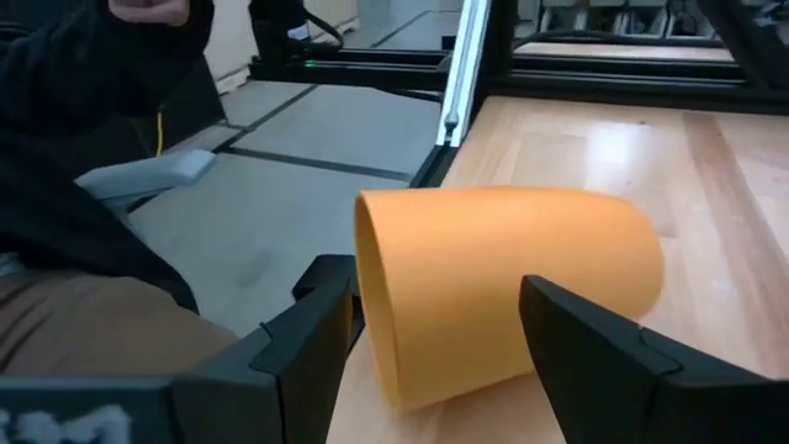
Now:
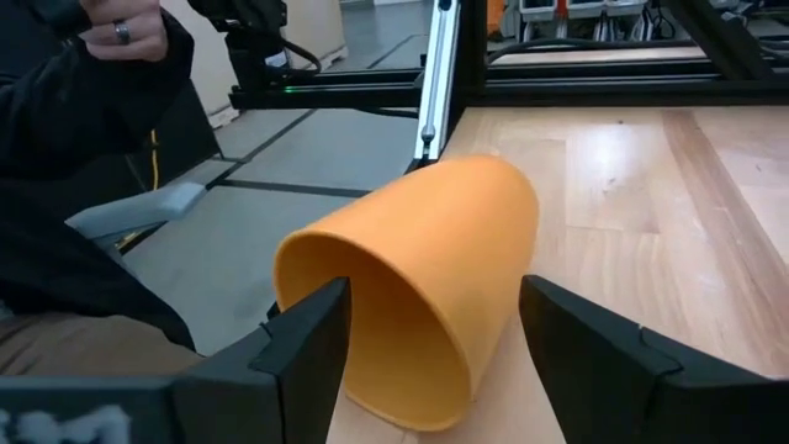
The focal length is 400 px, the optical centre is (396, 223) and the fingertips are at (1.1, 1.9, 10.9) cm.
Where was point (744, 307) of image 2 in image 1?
[754, 316]
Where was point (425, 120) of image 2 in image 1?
[450, 106]
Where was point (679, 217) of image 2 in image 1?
[696, 223]
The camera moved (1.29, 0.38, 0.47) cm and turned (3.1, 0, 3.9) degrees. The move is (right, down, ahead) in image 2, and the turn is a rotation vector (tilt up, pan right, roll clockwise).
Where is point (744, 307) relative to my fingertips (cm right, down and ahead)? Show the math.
Match in image 1: (754, 316)
Lens distortion: small
Without the rotation = (754, 316) rotated by (-3.1, 0, -3.9) degrees = (765, 314)
Shift in x = 765 − 744 = 21 px
Pixels from centre = 765 − 396 = 369 px
Depth = (focal length × move right − pixels from centre × move ahead) / shift = (400 × 1.29 − 369 × 0.47) / 21 = (516 − 173.43) / 21 = 342.57 / 21 = 16.3 cm
Right of the camera = (x − centre x) × depth / focal length = (744 − 396) × 16.3 / 400 = 14.2 cm
Down from the camera = (y − centre y) × depth / focal length = (307 − 223) × 16.3 / 400 = 3.4 cm
Offset = (right, down, depth) − fingertips = (14.2, 3.4, 16.3) − (1.1, 1.9, 10.9) = (13.1, 1.5, 5.4) cm
If I closed now, would that point be between the fingertips? no
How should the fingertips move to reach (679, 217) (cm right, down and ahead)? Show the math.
Match in image 1: (696, 223)
Lens distortion: small
Without the rotation = (696, 223) rotated by (-3.1, 0, -3.9) degrees = (696, 224)
Shift in x = 696 − 679 = 17 px
Pixels from centre = 696 − 396 = 300 px
Depth = (focal length × move right − pixels from centre × move ahead) / shift = (400 × 1.29 − 300 × 0.47) / 17 = (516 − 141) / 17 = 375 / 17 = 22.1 cm
Right of the camera ≈ 15.8 cm
Down from the camera ≈ -0.3 cm
Offset = (right, down, depth) − fingertips = (15.8, -0.3, 22.1) − (1.1, 1.9, 10.9) = (14.7, -2.2, 11.2) cm
If I closed now, would that point be between the fingertips? no
